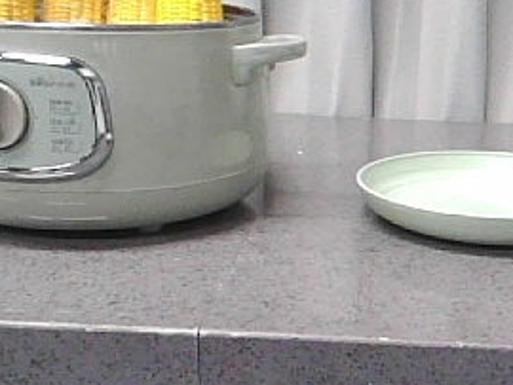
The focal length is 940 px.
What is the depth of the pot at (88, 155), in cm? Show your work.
True size ≈ 12.6 cm
Edges: (87, 229), (91, 24)
Apparent size = √((91 − 87)² + (229 − 24)²) = 205 px
Depth = focal length × true size ÷ apparent size = 940 × 12.6 ÷ 205 = 57.8 cm
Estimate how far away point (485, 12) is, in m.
1.036
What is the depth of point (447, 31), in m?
1.047
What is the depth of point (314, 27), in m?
1.064
